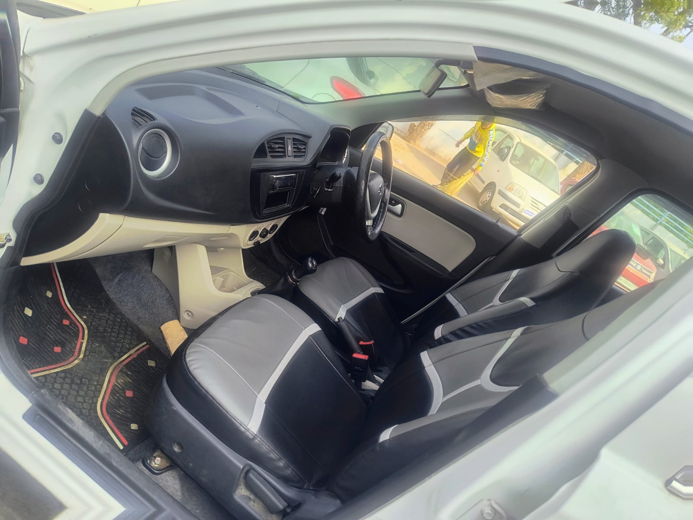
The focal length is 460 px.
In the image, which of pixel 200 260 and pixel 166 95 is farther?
pixel 200 260

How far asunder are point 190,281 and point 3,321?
0.67 meters

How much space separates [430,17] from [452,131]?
4.13 ft

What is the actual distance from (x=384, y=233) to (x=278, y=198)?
0.64 metres

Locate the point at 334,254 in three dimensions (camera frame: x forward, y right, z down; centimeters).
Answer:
(219, -6, -3)

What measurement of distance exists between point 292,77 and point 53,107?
44.4 inches

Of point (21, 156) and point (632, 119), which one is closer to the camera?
point (21, 156)

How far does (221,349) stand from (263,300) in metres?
0.25

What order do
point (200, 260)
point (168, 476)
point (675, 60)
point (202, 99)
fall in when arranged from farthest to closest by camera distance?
point (200, 260) → point (202, 99) → point (168, 476) → point (675, 60)

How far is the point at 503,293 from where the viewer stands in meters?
1.51

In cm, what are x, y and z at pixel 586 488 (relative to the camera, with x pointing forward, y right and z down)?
(51, 27, 26)

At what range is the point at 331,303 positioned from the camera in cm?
160

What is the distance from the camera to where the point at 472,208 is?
1979 mm

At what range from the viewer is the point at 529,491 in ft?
1.83

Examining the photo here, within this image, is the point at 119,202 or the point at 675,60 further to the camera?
the point at 119,202

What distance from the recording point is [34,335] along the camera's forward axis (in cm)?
124

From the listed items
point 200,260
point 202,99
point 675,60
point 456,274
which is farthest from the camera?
point 456,274

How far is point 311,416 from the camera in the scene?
119 cm

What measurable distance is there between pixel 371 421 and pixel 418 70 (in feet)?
3.48

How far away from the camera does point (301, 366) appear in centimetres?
126

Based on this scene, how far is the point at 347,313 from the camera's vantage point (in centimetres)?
161

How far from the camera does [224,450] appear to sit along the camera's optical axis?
1013 mm

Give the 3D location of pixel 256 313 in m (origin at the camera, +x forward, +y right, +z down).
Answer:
(1.31, -0.26, 0.16)
